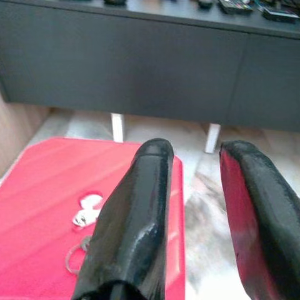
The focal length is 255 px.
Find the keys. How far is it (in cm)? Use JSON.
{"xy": [83, 219], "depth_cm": 33.3}
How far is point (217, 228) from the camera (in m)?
0.839
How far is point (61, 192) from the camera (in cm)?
36.0
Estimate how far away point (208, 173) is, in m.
1.027
